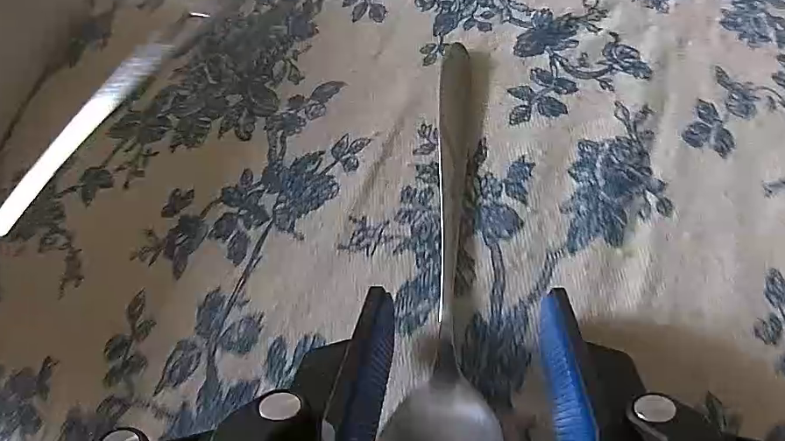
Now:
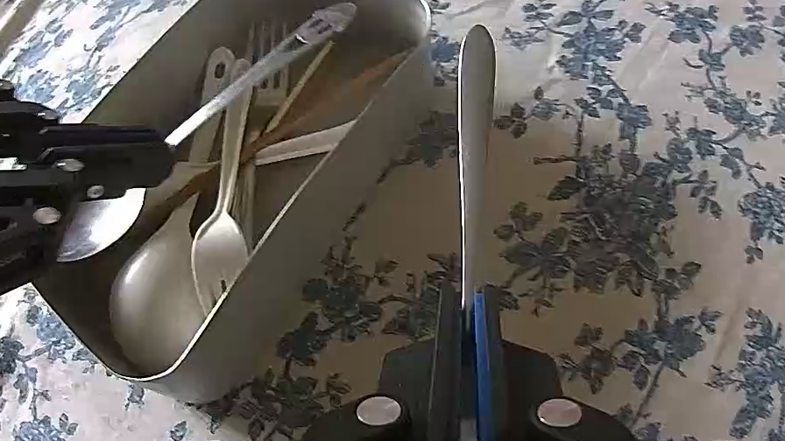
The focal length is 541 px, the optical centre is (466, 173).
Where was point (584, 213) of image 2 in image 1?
[199, 62]
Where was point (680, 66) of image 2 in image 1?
out of view
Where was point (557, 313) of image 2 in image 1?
[147, 182]
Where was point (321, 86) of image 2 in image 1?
hidden
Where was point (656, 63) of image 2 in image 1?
out of view
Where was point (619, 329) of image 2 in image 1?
[215, 186]
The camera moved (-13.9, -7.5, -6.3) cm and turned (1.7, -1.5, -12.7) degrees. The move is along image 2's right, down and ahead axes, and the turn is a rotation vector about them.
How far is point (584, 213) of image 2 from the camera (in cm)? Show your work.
Match in image 1: (199, 62)
Lens distortion: too large to triangulate
Depth ~ 24.8 cm
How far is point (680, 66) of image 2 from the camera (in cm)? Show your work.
Match in image 1: out of view, so can't triangulate
Depth ~ 30.0 cm
